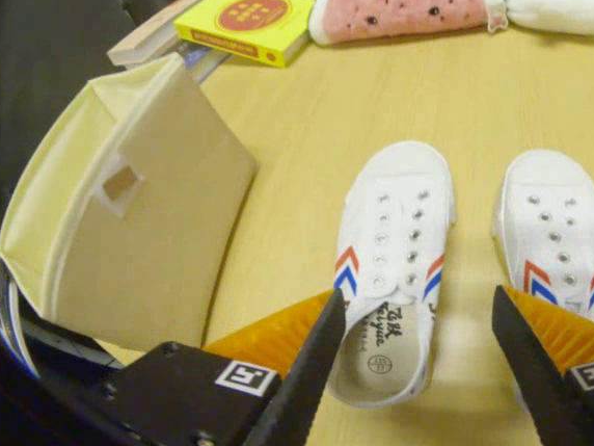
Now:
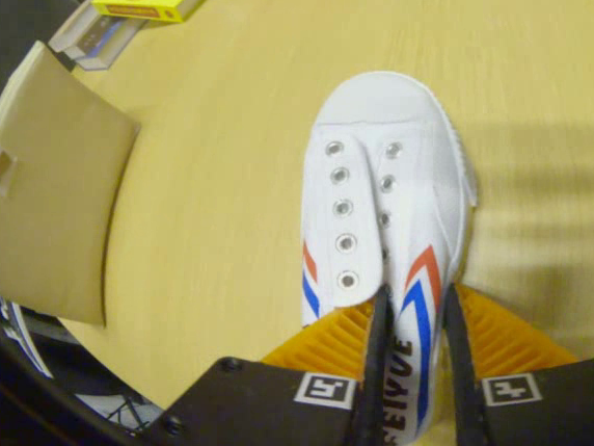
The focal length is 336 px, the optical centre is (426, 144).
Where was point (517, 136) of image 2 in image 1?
out of view
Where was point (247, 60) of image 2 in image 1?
[391, 119]
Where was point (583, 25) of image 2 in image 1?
out of view
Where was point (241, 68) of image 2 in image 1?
[386, 125]
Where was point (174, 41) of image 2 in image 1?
[278, 83]
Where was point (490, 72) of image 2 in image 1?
out of view
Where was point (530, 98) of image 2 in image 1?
out of view
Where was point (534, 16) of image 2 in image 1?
out of view
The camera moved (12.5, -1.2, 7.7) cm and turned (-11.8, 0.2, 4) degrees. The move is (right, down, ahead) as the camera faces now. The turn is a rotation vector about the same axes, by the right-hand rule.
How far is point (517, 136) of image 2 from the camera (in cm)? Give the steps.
Match in image 1: out of view, so can't triangulate
Depth ≈ 18.6 cm
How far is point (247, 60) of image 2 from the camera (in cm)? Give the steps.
Match in image 1: (391, 119)
Lens distortion: too large to triangulate
Depth ≈ 27.6 cm
